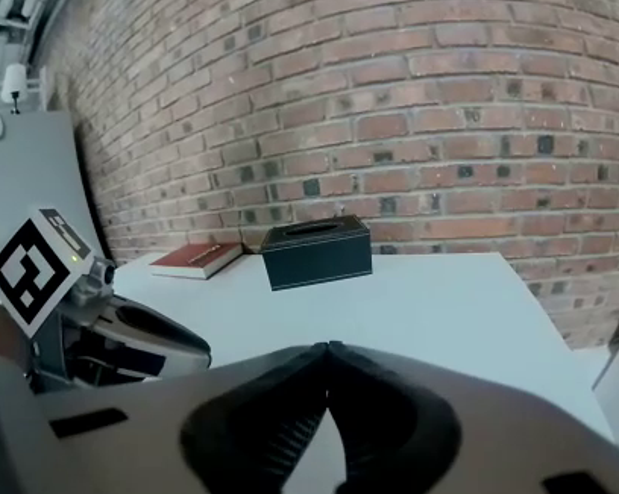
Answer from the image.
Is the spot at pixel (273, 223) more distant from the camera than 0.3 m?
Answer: yes
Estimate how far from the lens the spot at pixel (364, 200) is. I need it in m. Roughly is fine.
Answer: 0.49 m
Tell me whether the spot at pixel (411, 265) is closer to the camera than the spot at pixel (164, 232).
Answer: yes
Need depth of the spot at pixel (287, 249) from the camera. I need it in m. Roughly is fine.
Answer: 0.41 m
